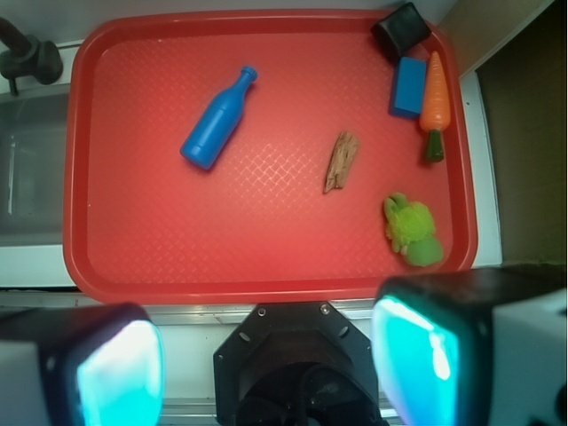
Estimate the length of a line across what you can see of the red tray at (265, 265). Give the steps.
True span ≈ 41.5 cm
Edges: (67, 160), (468, 153)
Apparent span = sqrt((468 - 67)^2 + (160 - 153)^2) = 401 px
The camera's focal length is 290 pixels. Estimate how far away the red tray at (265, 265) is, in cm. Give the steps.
Distance from the camera = focal length * true span / apparent span = 290 * 41.5 / 401 = 30.0 cm
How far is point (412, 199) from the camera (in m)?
0.30
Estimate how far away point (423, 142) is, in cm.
30.7
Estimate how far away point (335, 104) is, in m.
0.31
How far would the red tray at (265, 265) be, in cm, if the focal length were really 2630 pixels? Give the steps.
Distance from the camera = focal length * true span / apparent span = 2630 * 41.5 / 401 = 272.2 cm
